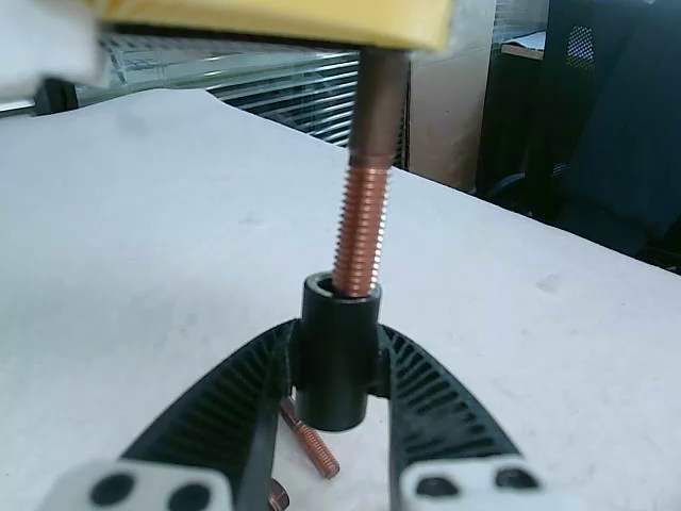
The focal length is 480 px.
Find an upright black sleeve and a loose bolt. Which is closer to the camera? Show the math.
Upright black sleeve: at (336, 362), depth ~ 12.0 cm
Loose bolt: at (309, 442), depth ~ 23.4 cm
Depths: 12.0 < 23.4
Closer to the camera: upright black sleeve
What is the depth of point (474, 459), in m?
0.08
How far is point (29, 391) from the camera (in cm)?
25.9
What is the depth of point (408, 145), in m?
1.42
